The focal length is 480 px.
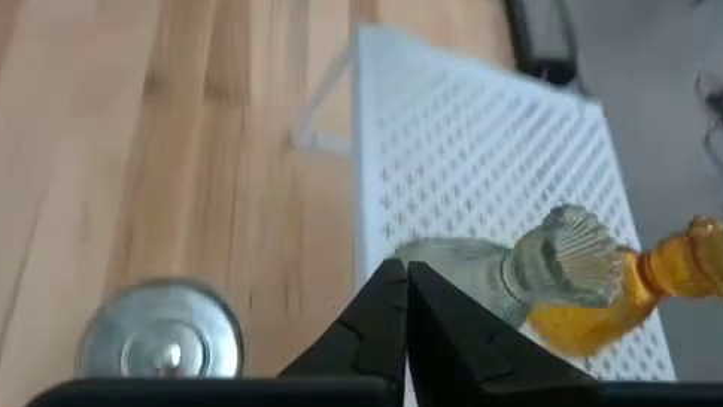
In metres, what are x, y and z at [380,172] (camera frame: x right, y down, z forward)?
(0.010, -0.017, 0.259)

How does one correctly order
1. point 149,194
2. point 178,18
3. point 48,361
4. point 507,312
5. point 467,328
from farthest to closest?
point 178,18
point 149,194
point 48,361
point 507,312
point 467,328

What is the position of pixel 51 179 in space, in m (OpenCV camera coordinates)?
(-0.199, -0.015, 0.310)

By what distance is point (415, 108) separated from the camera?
290 mm

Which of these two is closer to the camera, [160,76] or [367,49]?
[367,49]

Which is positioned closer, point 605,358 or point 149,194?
point 605,358

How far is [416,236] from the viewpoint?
0.25 meters

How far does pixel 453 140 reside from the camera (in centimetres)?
29.4

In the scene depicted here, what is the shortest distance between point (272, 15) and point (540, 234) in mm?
363

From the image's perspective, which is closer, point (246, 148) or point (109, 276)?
point (109, 276)

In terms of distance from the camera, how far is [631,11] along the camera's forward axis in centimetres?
282.2

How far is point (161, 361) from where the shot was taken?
0.22 m

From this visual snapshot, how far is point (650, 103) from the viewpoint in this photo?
2.51 metres

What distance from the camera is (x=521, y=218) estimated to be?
0.30 m

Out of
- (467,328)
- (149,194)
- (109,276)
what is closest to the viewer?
(467,328)

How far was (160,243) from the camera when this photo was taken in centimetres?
32.7

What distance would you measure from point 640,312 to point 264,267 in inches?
9.35

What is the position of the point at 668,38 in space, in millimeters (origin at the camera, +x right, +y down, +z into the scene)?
(1848, -996, 2912)

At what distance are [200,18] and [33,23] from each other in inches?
4.78

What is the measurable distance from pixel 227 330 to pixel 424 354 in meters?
0.18

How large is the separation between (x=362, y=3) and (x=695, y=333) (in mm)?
2107

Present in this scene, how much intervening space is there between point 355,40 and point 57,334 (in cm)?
24.6

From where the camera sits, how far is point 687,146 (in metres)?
2.52
